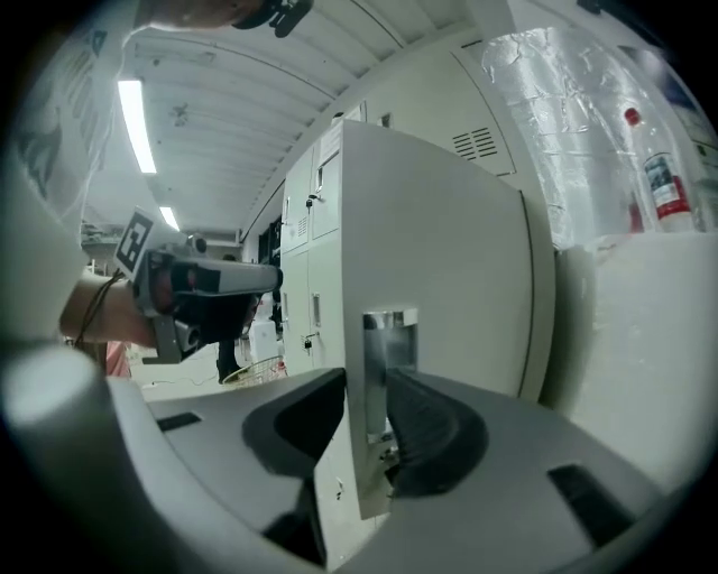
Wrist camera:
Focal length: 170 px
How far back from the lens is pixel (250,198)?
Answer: 8.5 feet
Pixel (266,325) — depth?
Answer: 6.2 feet
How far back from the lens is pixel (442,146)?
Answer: 0.8 feet
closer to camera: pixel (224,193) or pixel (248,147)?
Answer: pixel (248,147)
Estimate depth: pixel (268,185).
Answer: 7.3 feet
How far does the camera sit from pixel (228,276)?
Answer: 0.4 feet
